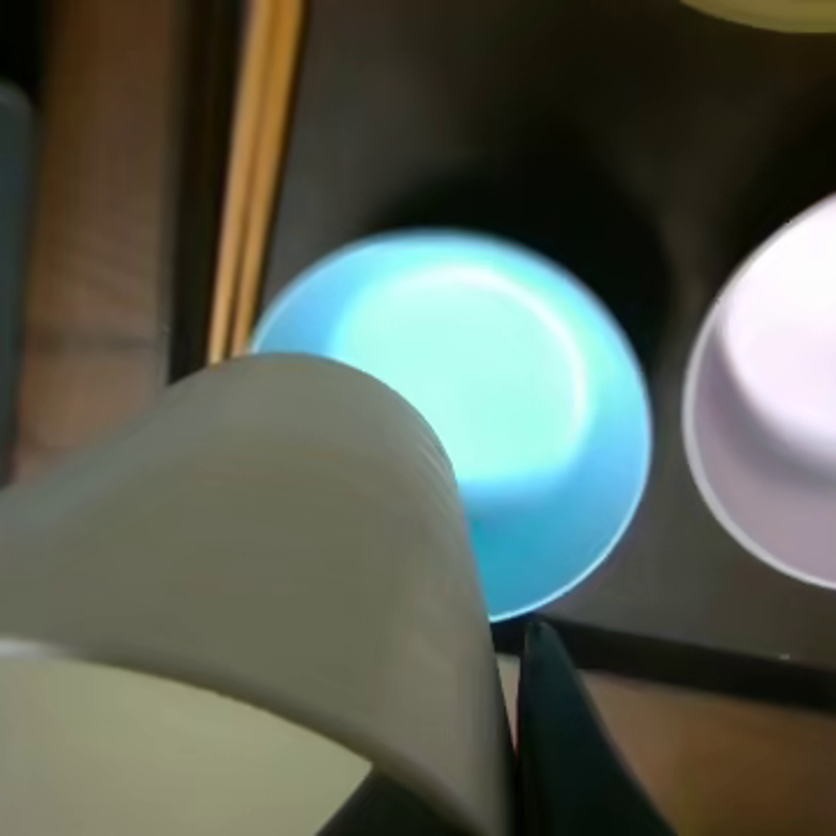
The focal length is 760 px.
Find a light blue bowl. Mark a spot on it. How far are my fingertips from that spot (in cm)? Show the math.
Where the fingertips would meet: at (483, 690), depth ≈ 9.5 cm
Light blue bowl: at (449, 312), depth ≈ 25.2 cm
Ahead = object depth − fingertip depth = 25.2 − 9.5 = 15.7 cm
Right of the fingertips ≈ -1.2 cm
Down from the fingertips ≈ -6.9 cm
Distance = √(ahead² + right² + down²) = √(15.7² + (-1.2)² + (-6.9)²) = 17.2 cm
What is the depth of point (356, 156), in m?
0.242
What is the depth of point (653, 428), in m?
0.263
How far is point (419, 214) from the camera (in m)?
0.247
